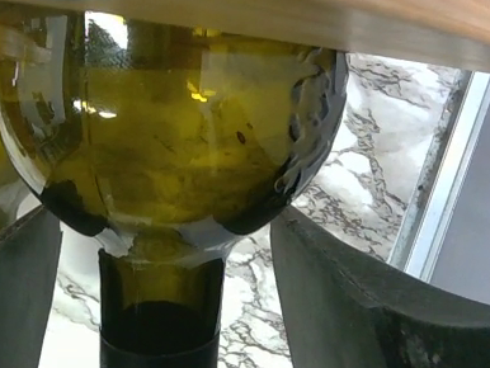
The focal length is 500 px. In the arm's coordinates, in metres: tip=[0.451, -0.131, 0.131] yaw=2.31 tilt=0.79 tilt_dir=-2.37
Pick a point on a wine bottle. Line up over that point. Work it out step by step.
Wine bottle: pixel (166, 138)
Spot straight below the gripper: (163, 214)
Gap right in the image ≈ 0.006 m
Gap up in the image ≈ 0.027 m
Image right, in the arm's axes = (cos(yaw), sin(yaw)) = (cos(2.31), sin(2.31)) = (-0.674, 0.739)
Image up, in the arm's axes = (-sin(yaw), cos(yaw)) = (-0.739, -0.674)
Move = gap right * image right + gap up * image up = 0.006 * (-0.674, 0.739) + 0.027 * (-0.739, -0.674) = (-0.024, -0.014) m
Goal = tip + move = (0.451, -0.131) + (-0.024, -0.014) = (0.427, -0.145) m
Distance to move = sqrt((-0.024)^2 + (-0.014)^2) = 0.028 m
Lined up already (within 0.02 m)? 0.028 >= 0.02, so no
